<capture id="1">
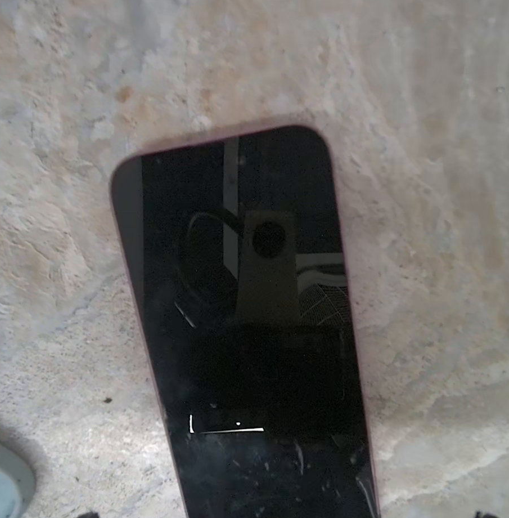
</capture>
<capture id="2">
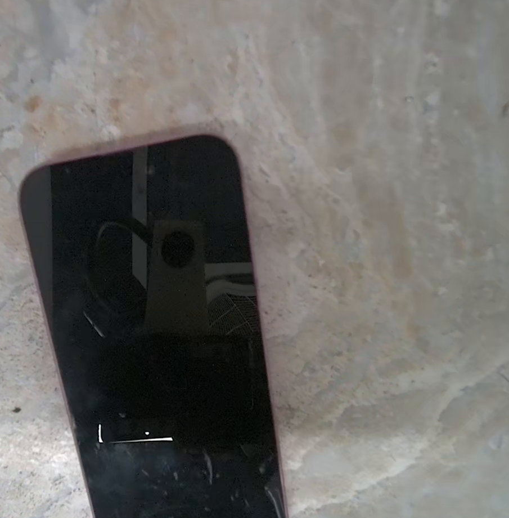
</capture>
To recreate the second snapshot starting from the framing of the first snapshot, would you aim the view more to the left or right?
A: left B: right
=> B
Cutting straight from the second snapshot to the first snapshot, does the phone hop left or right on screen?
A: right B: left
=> A
